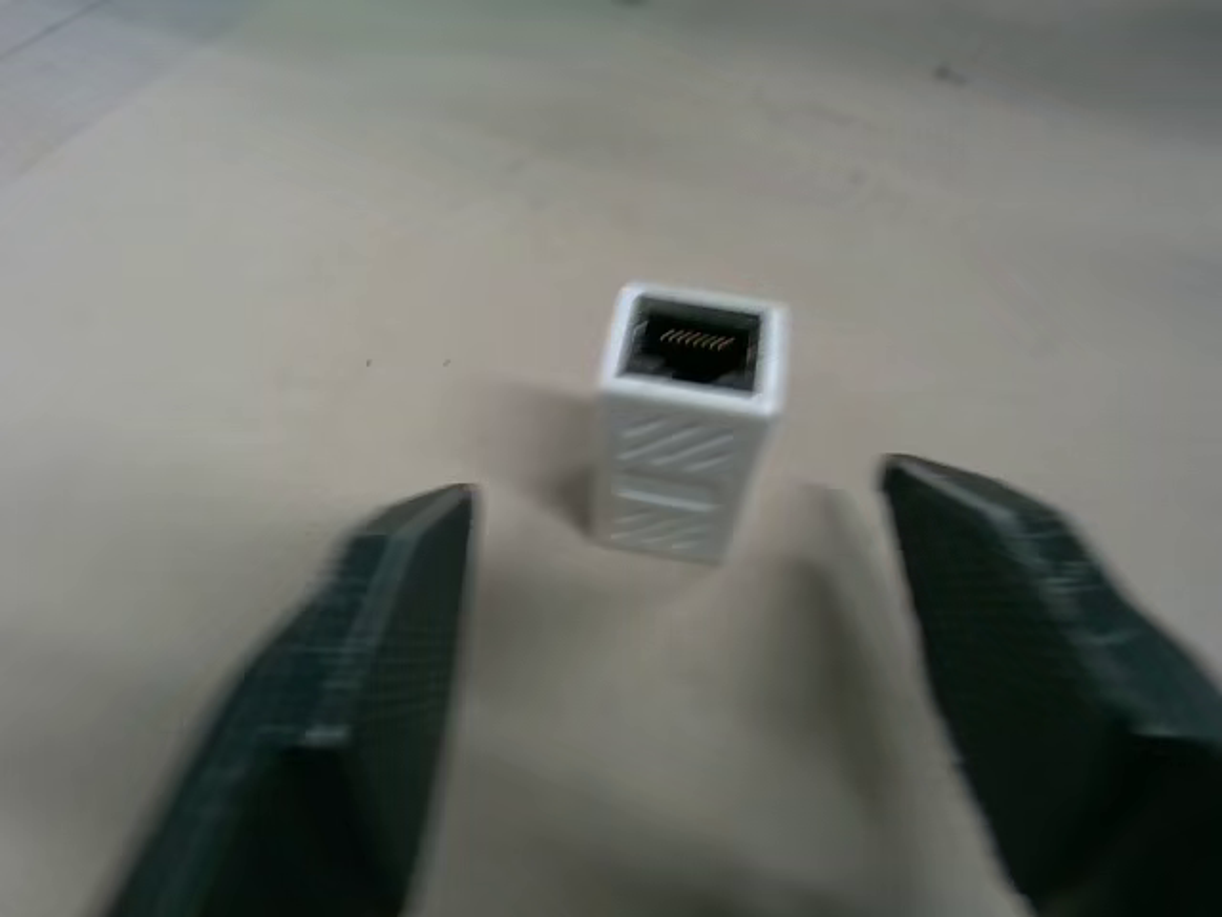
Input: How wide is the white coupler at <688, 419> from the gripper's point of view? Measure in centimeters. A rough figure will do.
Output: About 2cm.
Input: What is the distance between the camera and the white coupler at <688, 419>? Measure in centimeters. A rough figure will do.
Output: About 8cm.
